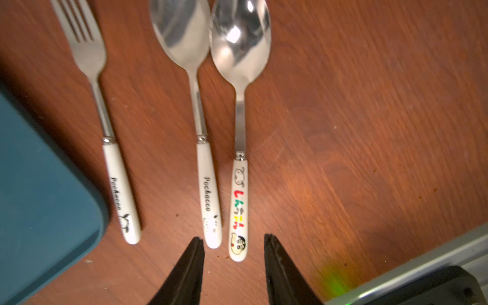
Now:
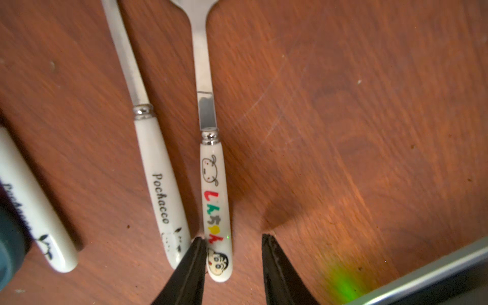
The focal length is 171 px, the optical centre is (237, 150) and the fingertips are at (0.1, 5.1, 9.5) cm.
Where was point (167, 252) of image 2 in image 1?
[206, 232]
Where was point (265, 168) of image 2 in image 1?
[274, 179]
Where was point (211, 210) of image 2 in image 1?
[237, 204]
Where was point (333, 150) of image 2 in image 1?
[320, 170]
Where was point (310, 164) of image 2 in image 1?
[305, 178]
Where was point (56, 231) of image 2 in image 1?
[132, 213]
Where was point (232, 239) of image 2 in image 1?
[248, 229]
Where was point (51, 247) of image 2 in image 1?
[129, 223]
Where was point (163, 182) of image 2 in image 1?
[209, 183]
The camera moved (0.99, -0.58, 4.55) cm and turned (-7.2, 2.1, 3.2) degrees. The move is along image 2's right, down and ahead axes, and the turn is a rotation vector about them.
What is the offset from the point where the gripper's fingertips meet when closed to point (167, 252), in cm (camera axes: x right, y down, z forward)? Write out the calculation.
Match in image 1: (206, 232)
Lens distortion: small
Corrected for the turn = (206, 232) rotated by (7.2, -2.1, -3.2) degrees = (205, 209)
Shift in y = 209 - 252 = -43 px
Pixels from centre = 209 - 150 = 59 px
Depth = (focal length × move down - pixels from centre × move ahead) / shift = (171 × (-0.58) - 59 × 4.55) / (-43) = (-99.18 - 268.45) / (-43) = -367.63 / (-43) = 8.5 cm
Right of the camera ≈ -3.5 cm
Down from the camera ≈ 4.7 cm
Offset = (right, down, depth) - fingertips = (-3.5, 4.7, 8.5) - (0.1, 5.1, 9.5) = (-3.6, -0.4, -1.0) cm
Between the fingers? maybe
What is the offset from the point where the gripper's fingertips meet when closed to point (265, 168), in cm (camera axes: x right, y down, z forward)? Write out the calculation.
Match in image 1: (274, 179)
Lens distortion: small, but non-square pixels can throw off triangulation
Depth by eye ≈ 8.6 cm
Right of the camera = (x - centre x) × depth / focal length = (265 - 237) × 8.6 / 171 = 1.4 cm
Down from the camera = (y - centre y) × depth / focal length = (168 - 150) × 8.6 / 171 = 0.9 cm
Offset = (right, down, depth) - fingertips = (1.4, 0.9, 8.6) - (0.1, 5.1, 9.5) = (1.3, -4.2, -0.9) cm
Between the fingers? no
